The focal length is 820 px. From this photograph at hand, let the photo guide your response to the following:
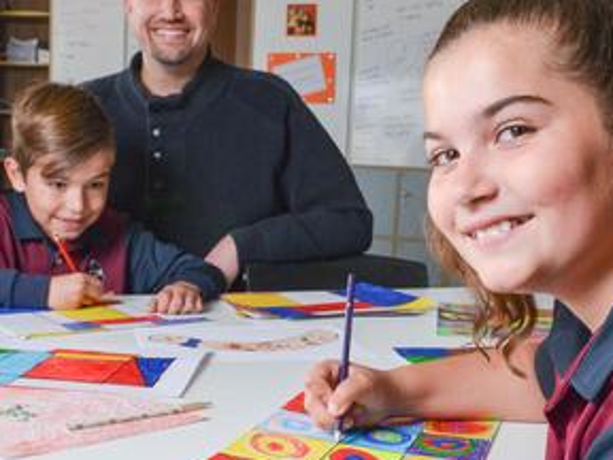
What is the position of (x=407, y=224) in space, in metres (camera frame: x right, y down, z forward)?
(0.54, -0.03, 4.36)

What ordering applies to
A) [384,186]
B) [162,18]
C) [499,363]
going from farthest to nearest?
[384,186], [162,18], [499,363]

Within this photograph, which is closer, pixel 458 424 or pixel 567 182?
pixel 567 182

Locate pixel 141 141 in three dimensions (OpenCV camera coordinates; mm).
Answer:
(-427, -230, 2112)

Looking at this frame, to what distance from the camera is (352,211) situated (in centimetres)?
216

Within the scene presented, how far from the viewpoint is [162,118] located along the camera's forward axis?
2117 mm

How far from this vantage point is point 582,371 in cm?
67

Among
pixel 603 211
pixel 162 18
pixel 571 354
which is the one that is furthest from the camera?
pixel 162 18

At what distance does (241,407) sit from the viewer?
0.98m

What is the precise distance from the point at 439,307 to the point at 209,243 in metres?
0.79

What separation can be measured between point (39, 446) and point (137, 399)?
161mm

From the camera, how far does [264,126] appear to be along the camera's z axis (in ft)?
7.19

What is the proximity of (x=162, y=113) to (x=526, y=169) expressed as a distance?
5.15 feet

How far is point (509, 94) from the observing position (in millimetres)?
684

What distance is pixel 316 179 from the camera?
2.24m

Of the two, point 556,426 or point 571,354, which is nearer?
point 556,426

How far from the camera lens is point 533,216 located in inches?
27.0

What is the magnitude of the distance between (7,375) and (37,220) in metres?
0.73

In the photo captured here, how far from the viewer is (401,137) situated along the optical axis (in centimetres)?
432

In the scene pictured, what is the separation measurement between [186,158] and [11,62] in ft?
10.0

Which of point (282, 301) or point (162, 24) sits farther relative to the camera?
point (162, 24)

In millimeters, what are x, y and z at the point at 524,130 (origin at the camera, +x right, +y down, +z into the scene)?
(186, -84, 689)

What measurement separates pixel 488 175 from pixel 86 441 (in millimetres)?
486
